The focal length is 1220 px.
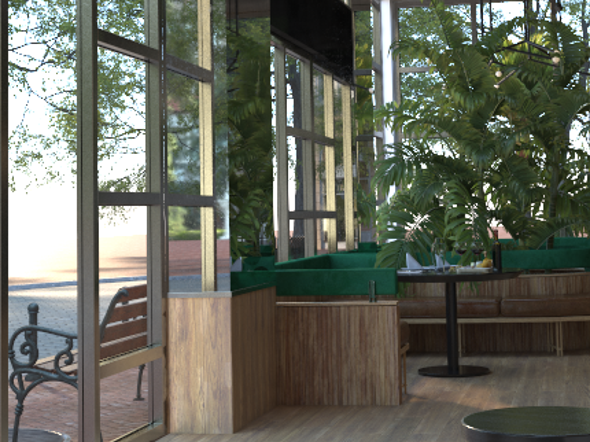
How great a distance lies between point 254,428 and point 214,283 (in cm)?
86

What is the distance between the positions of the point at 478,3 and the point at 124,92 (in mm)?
8978

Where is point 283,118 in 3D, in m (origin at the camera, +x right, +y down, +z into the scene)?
(-0.10, -0.83, 9.87)

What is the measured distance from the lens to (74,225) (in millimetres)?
5911

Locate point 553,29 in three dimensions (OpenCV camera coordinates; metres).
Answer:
(2.38, -1.76, 11.04)

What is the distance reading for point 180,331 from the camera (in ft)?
22.9

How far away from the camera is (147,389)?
6.87 m

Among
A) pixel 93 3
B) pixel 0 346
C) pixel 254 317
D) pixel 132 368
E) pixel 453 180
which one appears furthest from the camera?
pixel 453 180

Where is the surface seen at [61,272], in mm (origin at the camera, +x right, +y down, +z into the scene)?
(-1086, 233, 5757)

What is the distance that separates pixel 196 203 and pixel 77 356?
4.39 feet

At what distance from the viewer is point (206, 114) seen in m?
6.93

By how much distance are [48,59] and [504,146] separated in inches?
224

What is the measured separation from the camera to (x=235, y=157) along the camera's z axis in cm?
704

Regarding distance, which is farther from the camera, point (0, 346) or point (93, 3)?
point (93, 3)

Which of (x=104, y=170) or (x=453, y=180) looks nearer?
(x=104, y=170)

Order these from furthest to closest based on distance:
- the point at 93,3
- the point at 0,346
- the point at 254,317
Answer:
the point at 254,317, the point at 93,3, the point at 0,346

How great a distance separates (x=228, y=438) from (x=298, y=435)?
380 millimetres

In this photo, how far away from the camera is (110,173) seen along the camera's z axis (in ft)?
20.9

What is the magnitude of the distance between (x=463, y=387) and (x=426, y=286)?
2252 millimetres

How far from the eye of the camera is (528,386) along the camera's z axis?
27.4 ft

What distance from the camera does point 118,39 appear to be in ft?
20.7

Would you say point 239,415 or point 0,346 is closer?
point 0,346

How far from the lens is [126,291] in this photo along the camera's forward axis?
6.57 m
